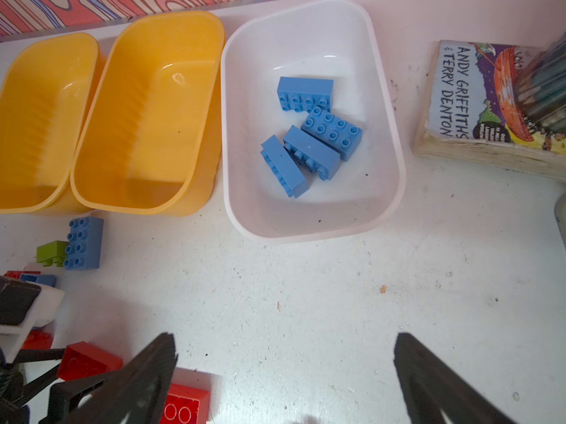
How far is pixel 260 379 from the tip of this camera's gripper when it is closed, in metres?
0.190

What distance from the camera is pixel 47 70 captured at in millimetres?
373

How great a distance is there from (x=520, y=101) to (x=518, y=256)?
14.0cm

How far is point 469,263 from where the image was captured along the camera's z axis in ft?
0.759

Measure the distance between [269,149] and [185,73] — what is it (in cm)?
20.6

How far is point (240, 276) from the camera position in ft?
0.900

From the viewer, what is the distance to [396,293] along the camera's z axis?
238mm

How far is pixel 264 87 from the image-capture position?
31.8 cm

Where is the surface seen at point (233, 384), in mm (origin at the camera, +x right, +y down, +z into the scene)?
(-52, 170, 250)

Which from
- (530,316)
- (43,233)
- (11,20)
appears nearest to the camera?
(530,316)

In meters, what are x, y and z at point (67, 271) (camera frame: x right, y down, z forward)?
(-0.297, 0.077, 0.326)

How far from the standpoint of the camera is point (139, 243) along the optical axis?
1.022ft

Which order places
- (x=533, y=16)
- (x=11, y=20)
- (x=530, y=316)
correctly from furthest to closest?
(x=11, y=20) > (x=533, y=16) > (x=530, y=316)

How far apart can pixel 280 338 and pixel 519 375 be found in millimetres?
210

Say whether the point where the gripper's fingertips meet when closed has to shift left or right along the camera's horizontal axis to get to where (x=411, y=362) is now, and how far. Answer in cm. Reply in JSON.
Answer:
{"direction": "right", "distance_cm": 4.8}

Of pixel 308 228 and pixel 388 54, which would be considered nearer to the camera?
pixel 308 228

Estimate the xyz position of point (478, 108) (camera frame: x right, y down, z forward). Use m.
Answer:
(0.195, -0.097, 0.238)

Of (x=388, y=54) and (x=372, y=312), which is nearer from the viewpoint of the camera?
(x=372, y=312)

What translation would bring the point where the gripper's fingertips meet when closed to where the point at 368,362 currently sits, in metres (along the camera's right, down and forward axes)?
(0.084, 0.086, 0.135)

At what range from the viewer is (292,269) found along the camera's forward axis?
26.4 centimetres

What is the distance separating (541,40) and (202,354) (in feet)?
1.635

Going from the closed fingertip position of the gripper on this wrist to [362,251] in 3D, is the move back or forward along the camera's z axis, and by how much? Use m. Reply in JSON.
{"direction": "forward", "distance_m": 0.159}

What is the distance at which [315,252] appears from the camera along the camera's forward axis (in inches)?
10.36

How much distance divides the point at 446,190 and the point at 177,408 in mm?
344

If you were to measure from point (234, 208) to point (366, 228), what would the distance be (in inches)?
4.73

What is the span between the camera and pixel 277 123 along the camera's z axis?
305 mm
